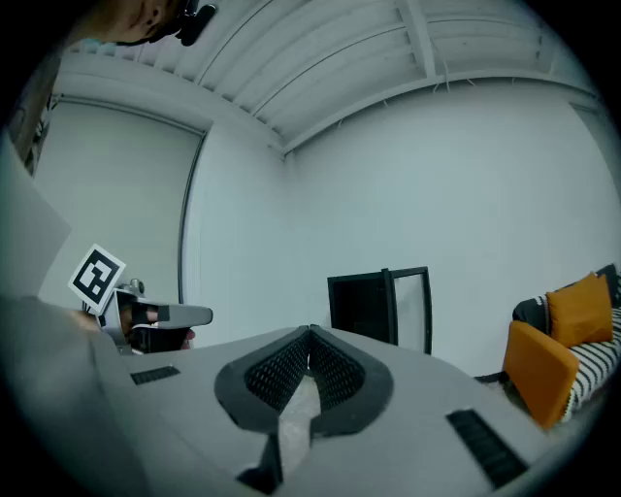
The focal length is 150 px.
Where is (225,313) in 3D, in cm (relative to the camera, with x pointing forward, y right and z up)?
(91.1, -60.5, -45.1)

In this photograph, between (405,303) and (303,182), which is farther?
(303,182)

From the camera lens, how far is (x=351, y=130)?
52.83 inches

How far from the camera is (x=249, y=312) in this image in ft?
3.477

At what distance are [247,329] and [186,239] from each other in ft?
2.607

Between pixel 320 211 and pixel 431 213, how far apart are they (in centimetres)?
99.5

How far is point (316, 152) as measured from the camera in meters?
1.587

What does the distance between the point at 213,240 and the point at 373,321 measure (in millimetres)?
1309

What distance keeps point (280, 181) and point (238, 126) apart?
0.805 metres

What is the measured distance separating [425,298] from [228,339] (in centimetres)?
137.7

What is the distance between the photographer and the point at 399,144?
1.052m

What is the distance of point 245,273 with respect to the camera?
110.2 cm

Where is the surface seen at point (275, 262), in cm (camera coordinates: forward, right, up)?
(136.2, -33.8, -12.3)

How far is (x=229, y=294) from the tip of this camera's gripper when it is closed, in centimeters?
107.7

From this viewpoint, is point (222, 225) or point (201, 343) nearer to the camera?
point (201, 343)

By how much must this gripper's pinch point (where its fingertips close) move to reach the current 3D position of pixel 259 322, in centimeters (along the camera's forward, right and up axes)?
(99.7, -41.5, -55.1)

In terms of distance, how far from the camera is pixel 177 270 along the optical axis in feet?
2.662

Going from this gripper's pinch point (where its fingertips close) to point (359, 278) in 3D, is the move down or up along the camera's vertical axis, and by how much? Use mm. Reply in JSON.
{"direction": "down", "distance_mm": 111}

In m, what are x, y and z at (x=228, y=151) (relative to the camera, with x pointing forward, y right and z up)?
(1.133, -0.779, 0.927)

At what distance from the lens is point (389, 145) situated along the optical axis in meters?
1.105

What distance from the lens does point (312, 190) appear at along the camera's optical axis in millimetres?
1559

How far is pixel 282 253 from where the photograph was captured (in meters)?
1.461

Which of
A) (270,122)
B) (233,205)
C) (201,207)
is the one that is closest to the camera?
(201,207)

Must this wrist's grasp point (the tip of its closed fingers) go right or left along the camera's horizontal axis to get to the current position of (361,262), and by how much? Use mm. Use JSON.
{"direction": "right", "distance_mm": 438}

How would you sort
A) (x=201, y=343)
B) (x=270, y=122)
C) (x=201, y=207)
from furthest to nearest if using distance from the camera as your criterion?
(x=270, y=122) > (x=201, y=207) > (x=201, y=343)

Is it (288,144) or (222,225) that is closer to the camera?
(222,225)

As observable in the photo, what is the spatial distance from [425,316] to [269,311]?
1.200m
